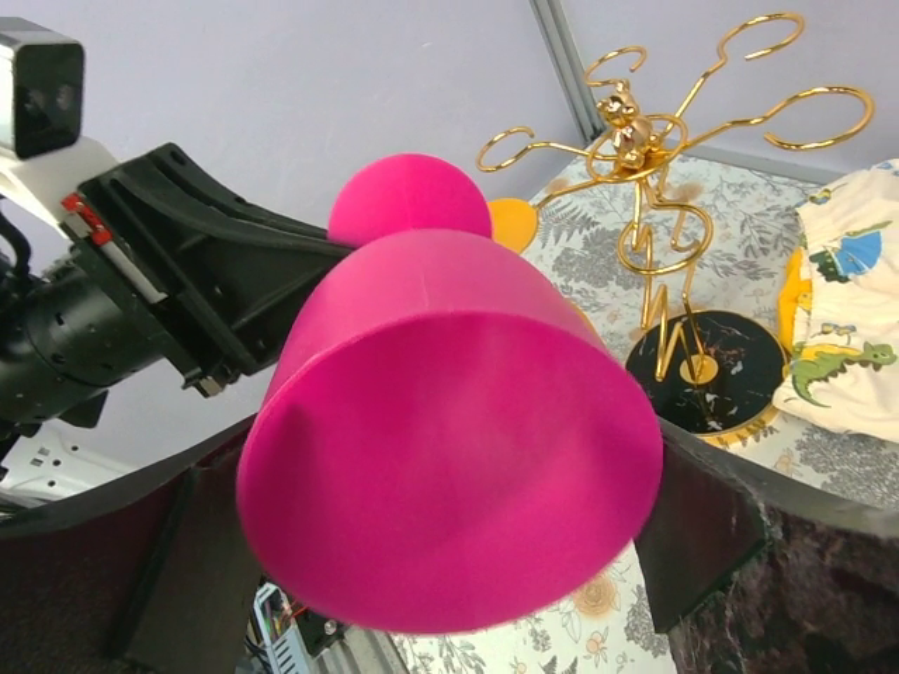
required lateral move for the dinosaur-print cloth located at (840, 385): right
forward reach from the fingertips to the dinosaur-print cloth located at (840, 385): 6.9 inches
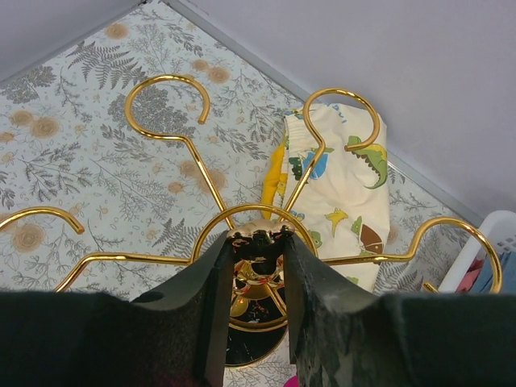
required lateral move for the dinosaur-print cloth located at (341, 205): right
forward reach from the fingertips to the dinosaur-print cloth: 8.1 inches
